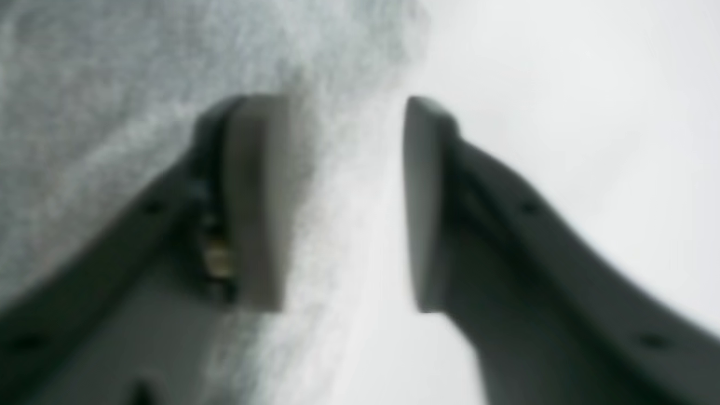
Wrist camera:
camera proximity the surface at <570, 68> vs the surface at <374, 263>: The surface at <374, 263>
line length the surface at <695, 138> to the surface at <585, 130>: 6 centimeters
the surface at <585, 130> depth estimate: 25 centimeters
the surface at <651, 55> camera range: 26 centimeters
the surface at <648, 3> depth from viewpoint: 27 centimeters
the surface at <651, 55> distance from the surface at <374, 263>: 18 centimeters
